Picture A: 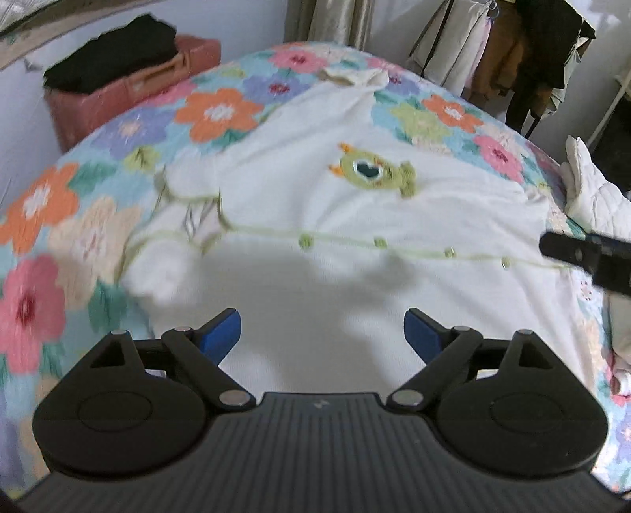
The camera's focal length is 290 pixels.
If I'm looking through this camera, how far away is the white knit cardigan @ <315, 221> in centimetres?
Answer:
Roughly 37cm.
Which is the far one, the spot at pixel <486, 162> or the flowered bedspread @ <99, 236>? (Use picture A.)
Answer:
The spot at pixel <486, 162> lies farther out.
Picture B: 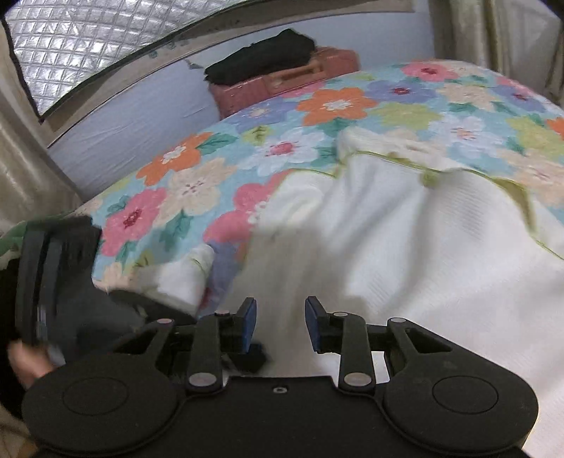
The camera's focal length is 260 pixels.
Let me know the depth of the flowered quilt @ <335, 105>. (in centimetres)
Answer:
I'd say 48cm.
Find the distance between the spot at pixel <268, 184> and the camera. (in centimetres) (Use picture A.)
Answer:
It's 39cm away.
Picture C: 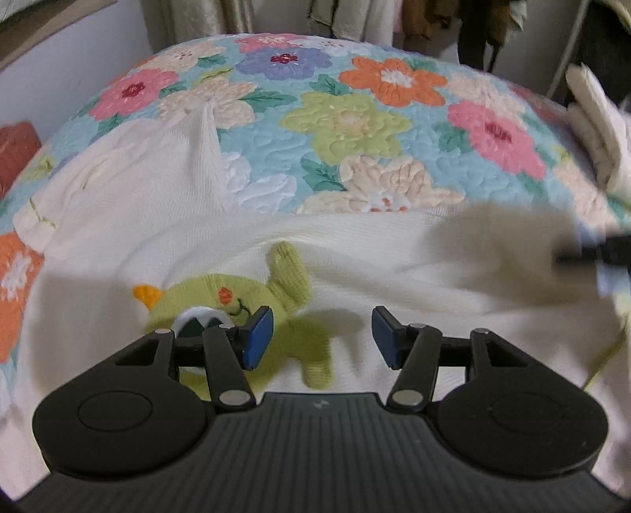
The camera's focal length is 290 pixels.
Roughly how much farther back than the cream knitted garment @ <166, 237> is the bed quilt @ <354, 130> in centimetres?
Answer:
Approximately 10cm.
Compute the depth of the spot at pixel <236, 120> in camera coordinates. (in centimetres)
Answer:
Approximately 32cm.
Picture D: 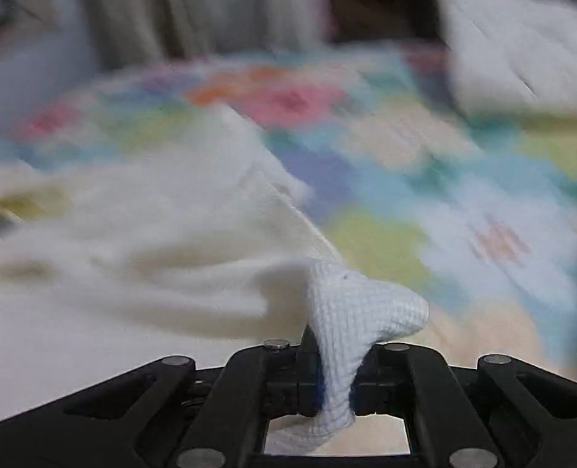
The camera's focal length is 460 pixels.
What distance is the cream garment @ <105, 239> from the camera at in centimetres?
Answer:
Somewhere near 41cm.
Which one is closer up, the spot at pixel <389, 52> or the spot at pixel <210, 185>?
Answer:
The spot at pixel <210, 185> is closer to the camera.
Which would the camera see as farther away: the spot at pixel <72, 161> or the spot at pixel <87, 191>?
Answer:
The spot at pixel <72, 161> sits farther back.
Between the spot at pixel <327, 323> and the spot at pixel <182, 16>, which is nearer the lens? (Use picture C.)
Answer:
The closer one is the spot at pixel <327, 323>.
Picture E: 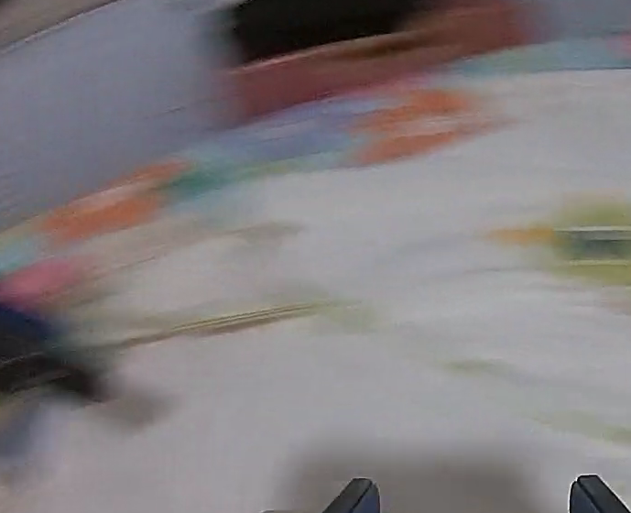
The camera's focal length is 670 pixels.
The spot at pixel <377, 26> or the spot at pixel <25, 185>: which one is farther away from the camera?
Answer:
The spot at pixel <25, 185> is further.
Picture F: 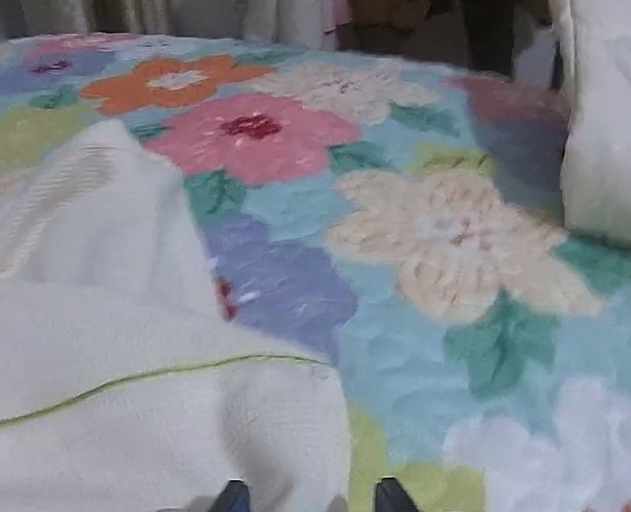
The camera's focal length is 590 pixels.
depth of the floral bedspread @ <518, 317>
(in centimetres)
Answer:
Somewhere near 28cm.
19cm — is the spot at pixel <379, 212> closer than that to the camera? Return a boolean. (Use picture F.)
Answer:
False
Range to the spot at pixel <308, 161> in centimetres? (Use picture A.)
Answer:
Depth: 43cm.
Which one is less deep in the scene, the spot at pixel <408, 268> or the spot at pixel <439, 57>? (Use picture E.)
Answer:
The spot at pixel <408, 268>, I think.
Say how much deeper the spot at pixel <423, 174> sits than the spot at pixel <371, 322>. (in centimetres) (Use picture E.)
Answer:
Just about 13cm.
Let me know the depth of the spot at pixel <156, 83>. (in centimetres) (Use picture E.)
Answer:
Maybe 112cm.
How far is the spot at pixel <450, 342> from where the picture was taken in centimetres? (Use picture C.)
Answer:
Somewhere near 9cm.
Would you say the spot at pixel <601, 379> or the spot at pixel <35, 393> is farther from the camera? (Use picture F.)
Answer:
Probably the spot at pixel <601, 379>.
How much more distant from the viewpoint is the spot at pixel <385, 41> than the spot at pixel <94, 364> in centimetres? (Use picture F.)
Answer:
The spot at pixel <385, 41> is farther by 72cm.
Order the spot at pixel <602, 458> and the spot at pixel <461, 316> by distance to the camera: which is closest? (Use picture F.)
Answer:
Going with the spot at pixel <602, 458>.
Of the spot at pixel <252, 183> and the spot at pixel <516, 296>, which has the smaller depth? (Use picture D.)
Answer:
That would be the spot at pixel <516, 296>.
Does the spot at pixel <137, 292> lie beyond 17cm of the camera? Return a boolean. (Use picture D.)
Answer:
True
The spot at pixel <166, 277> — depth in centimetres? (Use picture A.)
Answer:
Roughly 29cm from the viewpoint.
